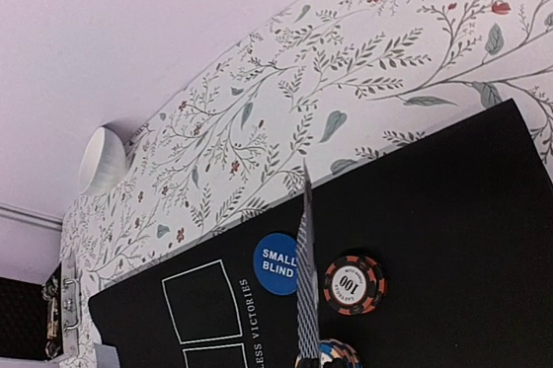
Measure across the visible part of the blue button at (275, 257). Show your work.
Real size ≈ 4.7 cm
Edge pixels: (275, 233), (275, 293)
Size in pixels = 293 - 233 = 60 px
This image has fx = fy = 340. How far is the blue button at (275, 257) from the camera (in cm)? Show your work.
Distance from the camera = focal length · real size / size in pixels = 340 · 4.7 / 60 = 26.6 cm
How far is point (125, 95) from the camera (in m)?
0.439
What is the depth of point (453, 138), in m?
0.198
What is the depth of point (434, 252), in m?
0.198
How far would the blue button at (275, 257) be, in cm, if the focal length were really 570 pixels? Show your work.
Distance from the camera = focal length · real size / size in pixels = 570 · 4.7 / 60 = 44.6 cm
